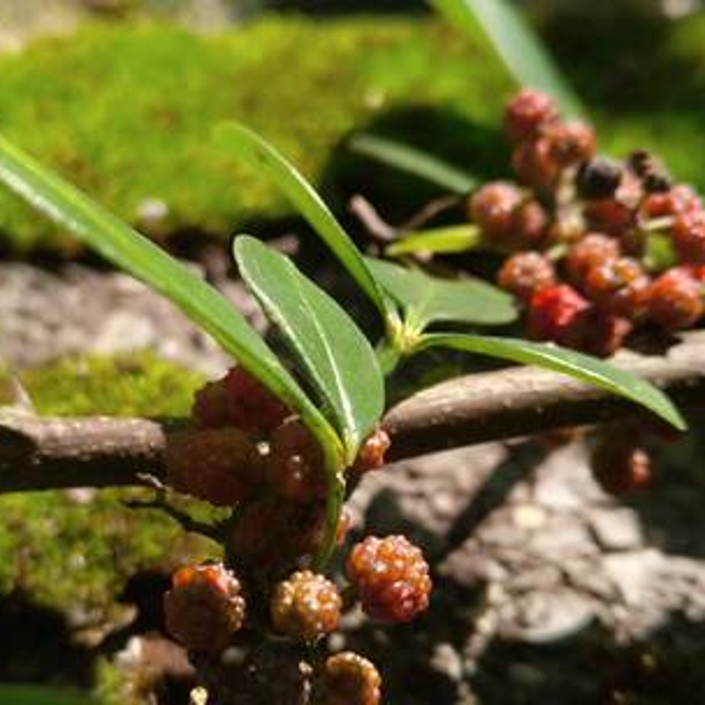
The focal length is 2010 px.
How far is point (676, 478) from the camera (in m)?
0.223
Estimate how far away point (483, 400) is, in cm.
18.7
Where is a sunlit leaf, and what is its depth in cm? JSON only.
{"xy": [82, 219], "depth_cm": 14.7}
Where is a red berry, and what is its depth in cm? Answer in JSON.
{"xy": [214, 464], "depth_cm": 16.8}
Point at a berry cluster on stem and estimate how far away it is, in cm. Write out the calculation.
Location: (594, 235)
Opposite edges: (506, 131), (694, 323)
Size in pixels = √((694 − 506)² + (323 − 131)²) = 269 px
Actual size ≈ 2.8 cm
Distance = focal length × actual size ÷ size in pixels = 2010 × 2.8 ÷ 269 = 20.9 cm
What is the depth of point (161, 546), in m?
0.199
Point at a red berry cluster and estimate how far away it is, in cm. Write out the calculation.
Location: (279, 536)
Opposite edges: (202, 388), (365, 703)
Size in pixels = √((365 − 202)² + (703 − 388)²) = 355 px
Actual size ≈ 2.9 cm
Distance = focal length × actual size ÷ size in pixels = 2010 × 2.9 ÷ 355 = 16.4 cm
